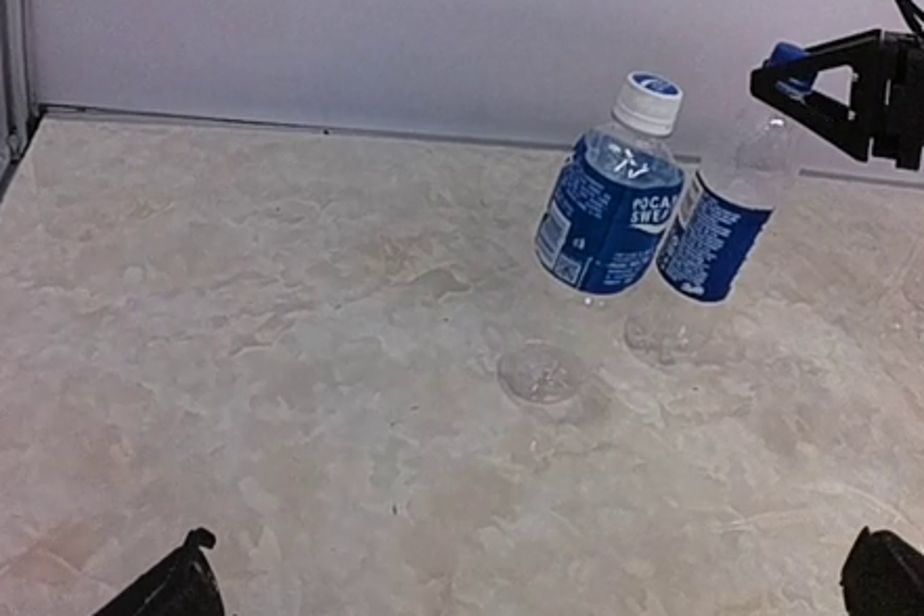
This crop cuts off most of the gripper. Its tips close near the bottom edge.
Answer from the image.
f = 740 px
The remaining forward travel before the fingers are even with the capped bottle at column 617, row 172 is 0.277m.
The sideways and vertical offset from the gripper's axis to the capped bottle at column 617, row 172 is 0.046m to the right and 0.051m down.
